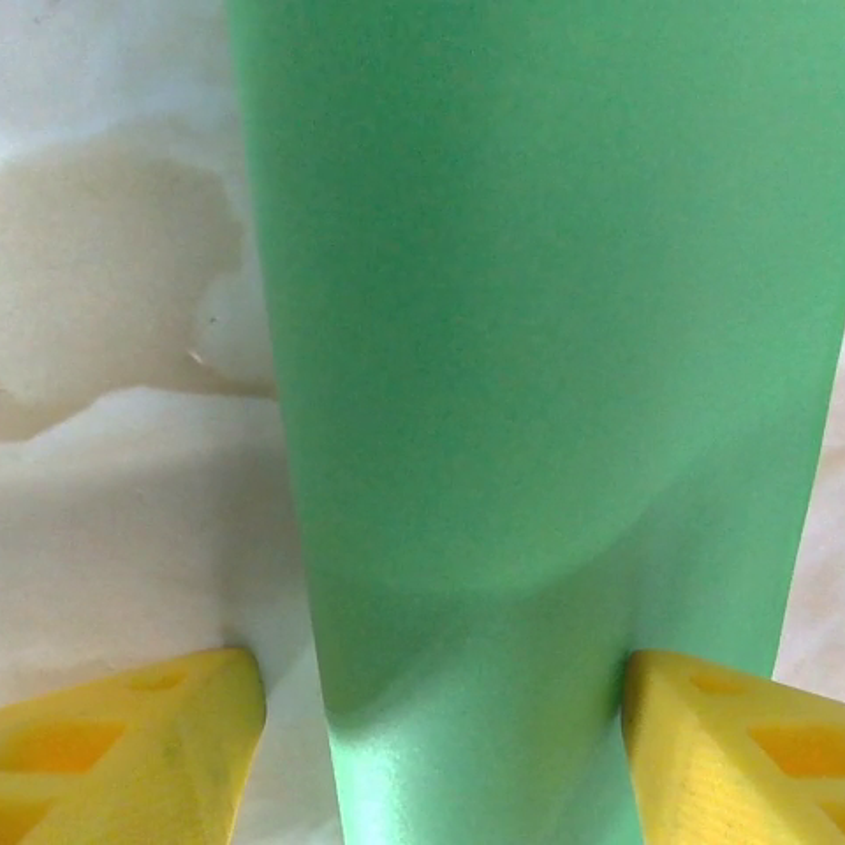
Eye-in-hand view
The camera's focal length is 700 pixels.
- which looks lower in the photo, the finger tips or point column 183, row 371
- The finger tips.
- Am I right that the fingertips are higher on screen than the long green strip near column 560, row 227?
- No.
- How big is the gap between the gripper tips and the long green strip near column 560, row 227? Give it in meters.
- Roughly 0.061 m.
